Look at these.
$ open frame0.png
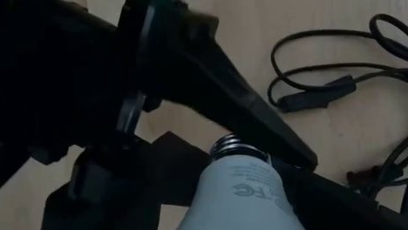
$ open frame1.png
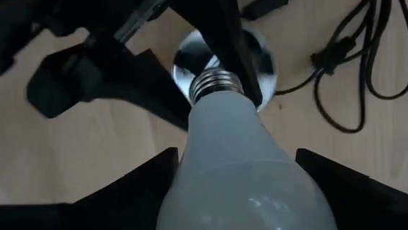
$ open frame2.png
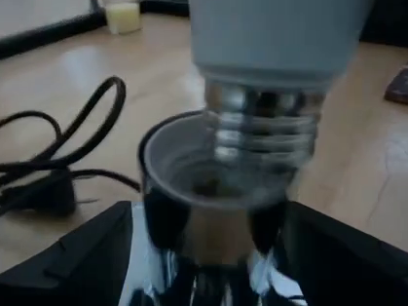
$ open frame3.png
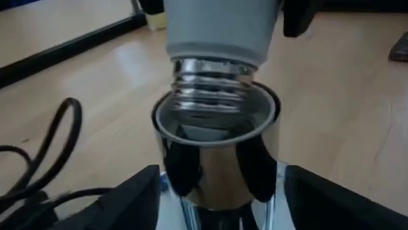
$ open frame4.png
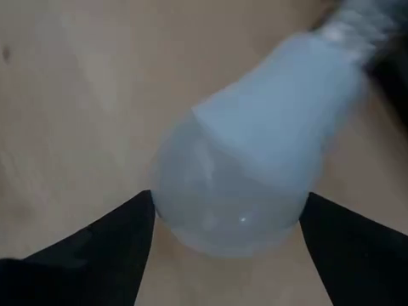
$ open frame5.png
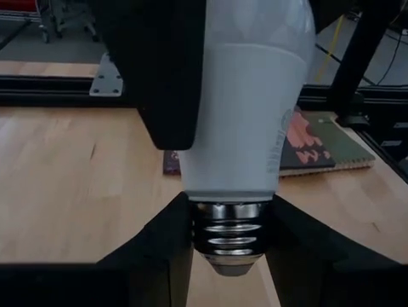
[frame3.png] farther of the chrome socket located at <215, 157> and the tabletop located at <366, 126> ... the tabletop
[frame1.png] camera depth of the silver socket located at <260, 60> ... 21.4 cm
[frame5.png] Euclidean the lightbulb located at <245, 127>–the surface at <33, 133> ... 38.3 cm
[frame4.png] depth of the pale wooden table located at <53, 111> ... 13.8 cm
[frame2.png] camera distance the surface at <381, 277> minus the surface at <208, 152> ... -2.1 cm
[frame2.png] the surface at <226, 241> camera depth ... 8.2 cm
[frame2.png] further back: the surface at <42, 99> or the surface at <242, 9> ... the surface at <42, 99>
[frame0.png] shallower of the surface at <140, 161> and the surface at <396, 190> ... the surface at <140, 161>
